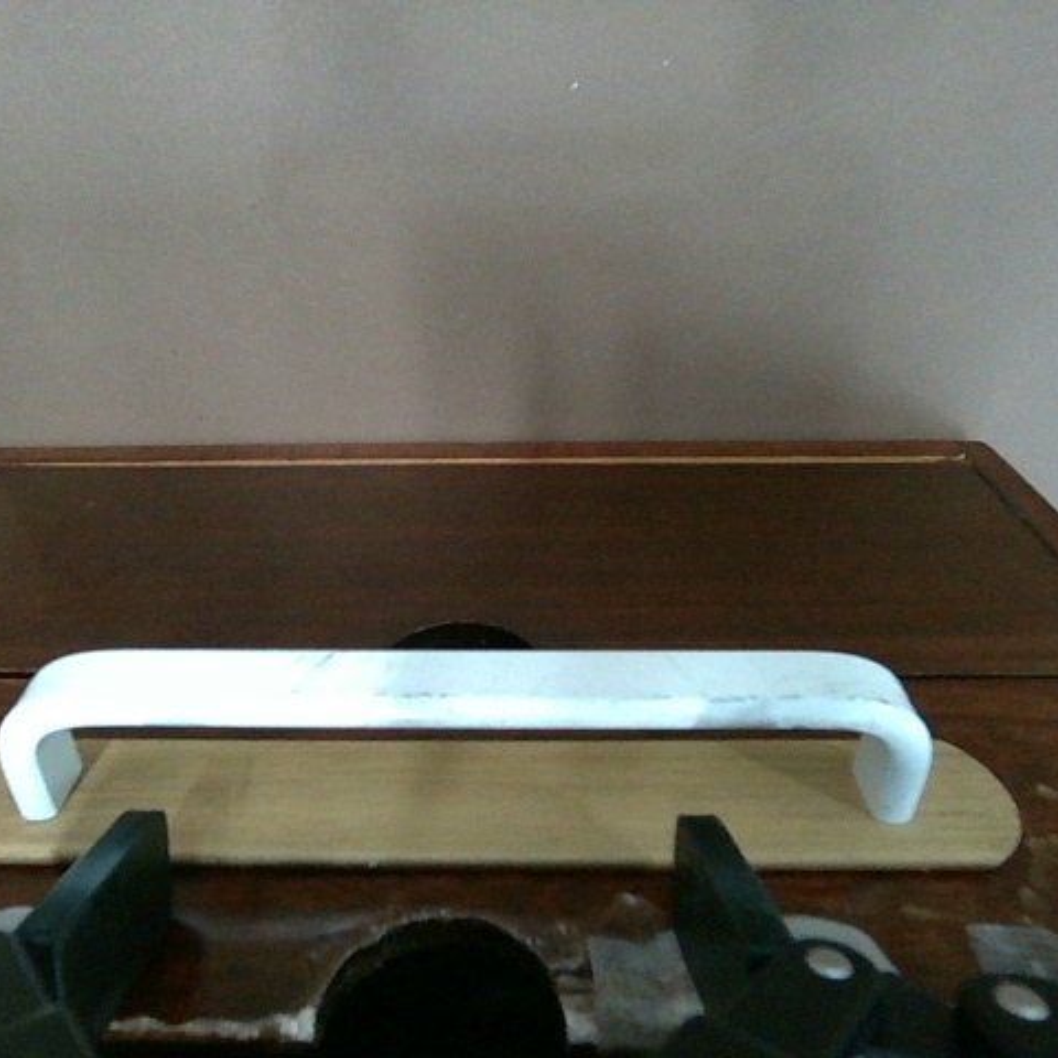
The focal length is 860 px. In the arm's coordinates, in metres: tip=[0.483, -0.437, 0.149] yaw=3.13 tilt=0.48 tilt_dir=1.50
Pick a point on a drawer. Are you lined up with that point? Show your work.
Drawer: at (468, 598)
Going straight down, the gripper lands at: (457, 468)
Gap right in the image ≈ 0.007 m
Gap up in the image ≈ 0.009 m, ignoring height (the point only appears below the landing spot because of the viewpoint)
Image right, in the arm's axes = (cos(yaw), sin(yaw)) = (cos(3.13), sin(3.13)) = (-1.000, 0.012)
Image up, in the arm's axes = (-sin(yaw), cos(yaw)) = (-0.012, -1.000)
Move = gap right · image right + gap up · image up = 0.007 · (-1.000, 0.012) + 0.009 · (-0.012, -1.000) = (-0.007, -0.009) m
New position = tip + move = (0.483, -0.437) + (-0.007, -0.009) = (0.476, -0.446) m
Distance to move = √((-0.007)² + (-0.009)²) = 0.011 m
Lined up (within 0.02 m)? 0.011 < 0.02, so yes
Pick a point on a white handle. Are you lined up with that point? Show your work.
White handle: at (461, 702)
Going straight down, the gripper lands at: (457, 468)
Gap right in the image ≈ 0.008 m
Gap up in the image ≈ 0.044 m, ignoring height (the point only appears below the landing spot because of the viewpoint)
Image right, in the arm's axes = (cos(yaw), sin(yaw)) = (cos(3.13), sin(3.13)) = (-1.000, 0.012)
Image up, in the arm's axes = (-sin(yaw), cos(yaw)) = (-0.012, -1.000)
Move = gap right · image right + gap up · image up = 0.008 · (-1.000, 0.012) + 0.044 · (-0.012, -1.000) = (-0.009, -0.044) m
New position = tip + move = (0.483, -0.437) + (-0.009, -0.044) = (0.474, -0.481) m
Distance to move = √((-0.009)² + (-0.044)²) = 0.045 m
Lined up (within 0.02 m)? 0.045 ≥ 0.02, so no
